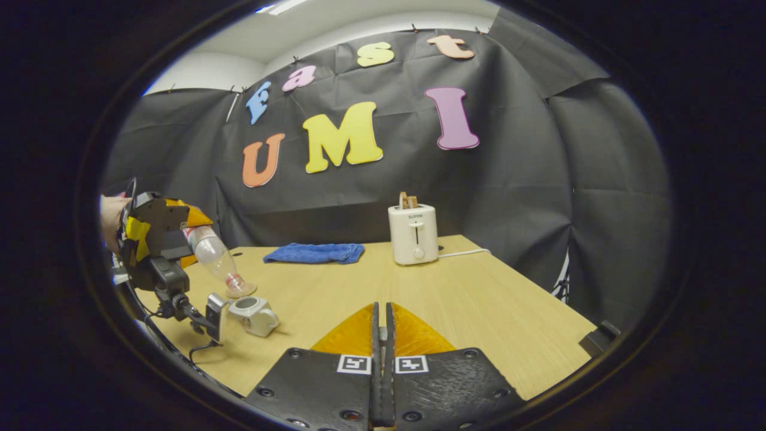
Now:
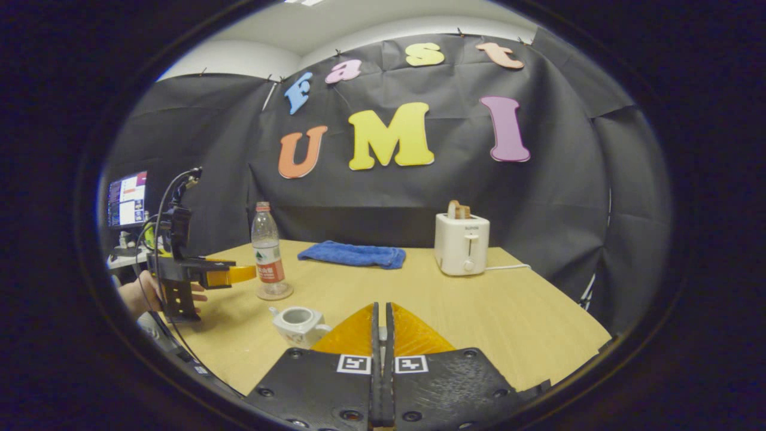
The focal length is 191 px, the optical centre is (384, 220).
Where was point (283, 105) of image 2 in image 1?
[244, 116]
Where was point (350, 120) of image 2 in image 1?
[304, 125]
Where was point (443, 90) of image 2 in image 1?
[391, 87]
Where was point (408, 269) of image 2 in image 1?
[364, 262]
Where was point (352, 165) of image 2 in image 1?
[308, 168]
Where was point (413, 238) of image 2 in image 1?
[372, 233]
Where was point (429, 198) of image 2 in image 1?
[382, 192]
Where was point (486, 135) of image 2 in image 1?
[432, 126]
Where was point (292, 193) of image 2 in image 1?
[256, 200]
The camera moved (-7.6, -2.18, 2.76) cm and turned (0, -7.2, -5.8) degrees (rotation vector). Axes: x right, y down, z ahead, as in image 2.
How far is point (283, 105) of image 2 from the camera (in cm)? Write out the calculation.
Same point in image 1: (244, 116)
Lens distortion: too large to triangulate
Depth by eye ≈ 94.5 cm
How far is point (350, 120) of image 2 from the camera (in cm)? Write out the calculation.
Same point in image 1: (304, 125)
Lens distortion: too large to triangulate
Depth by eye ≈ 79.2 cm
